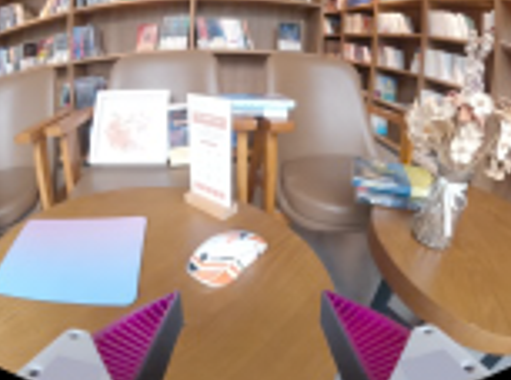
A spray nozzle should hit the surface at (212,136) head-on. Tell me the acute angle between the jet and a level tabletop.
around 0 degrees
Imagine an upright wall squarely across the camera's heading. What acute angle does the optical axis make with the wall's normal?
around 28 degrees
